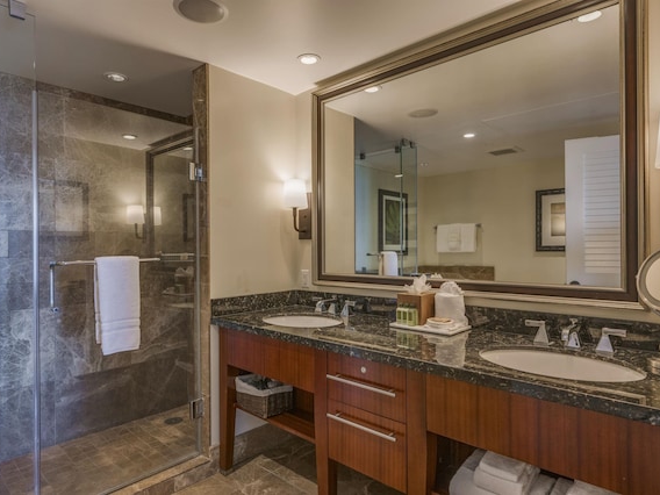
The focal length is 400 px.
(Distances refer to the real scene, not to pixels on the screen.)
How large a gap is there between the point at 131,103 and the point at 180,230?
3.43 ft

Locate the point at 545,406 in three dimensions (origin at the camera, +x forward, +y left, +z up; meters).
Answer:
(1.16, -0.61, -0.45)

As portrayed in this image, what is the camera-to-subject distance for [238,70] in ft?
7.76

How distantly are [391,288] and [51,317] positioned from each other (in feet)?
6.85

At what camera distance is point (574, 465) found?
1.12 metres

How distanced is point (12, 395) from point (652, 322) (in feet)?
10.1

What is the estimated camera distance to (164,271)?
269cm

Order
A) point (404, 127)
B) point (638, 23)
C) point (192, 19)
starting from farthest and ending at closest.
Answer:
point (404, 127), point (192, 19), point (638, 23)

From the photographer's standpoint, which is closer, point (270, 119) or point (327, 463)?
point (327, 463)

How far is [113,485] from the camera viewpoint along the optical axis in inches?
79.9

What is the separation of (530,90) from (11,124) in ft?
8.16

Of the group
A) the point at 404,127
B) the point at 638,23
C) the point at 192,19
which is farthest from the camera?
the point at 404,127

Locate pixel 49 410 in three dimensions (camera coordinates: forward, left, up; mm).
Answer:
(2443, 1738, -1010)

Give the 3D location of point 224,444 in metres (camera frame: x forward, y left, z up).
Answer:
(2.24, 0.59, -1.10)

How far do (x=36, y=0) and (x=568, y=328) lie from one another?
2564 millimetres

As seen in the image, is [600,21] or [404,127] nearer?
[600,21]

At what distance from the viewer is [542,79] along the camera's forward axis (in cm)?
175

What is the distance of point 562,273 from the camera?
170 cm

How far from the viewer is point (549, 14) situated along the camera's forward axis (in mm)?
1716

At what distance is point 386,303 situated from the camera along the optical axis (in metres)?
2.29

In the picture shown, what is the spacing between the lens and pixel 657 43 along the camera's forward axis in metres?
1.48

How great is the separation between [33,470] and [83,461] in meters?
0.37

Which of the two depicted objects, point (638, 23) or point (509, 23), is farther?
point (509, 23)
